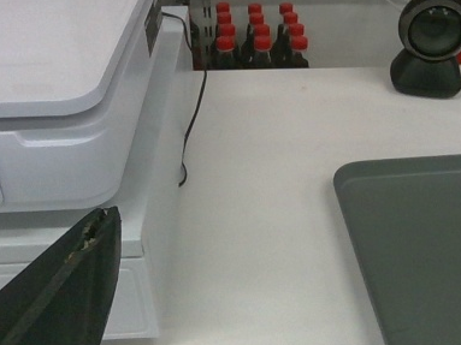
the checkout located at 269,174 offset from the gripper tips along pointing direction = 32.9 cm
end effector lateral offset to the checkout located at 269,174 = 0.6 cm left
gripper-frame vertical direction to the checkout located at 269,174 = down
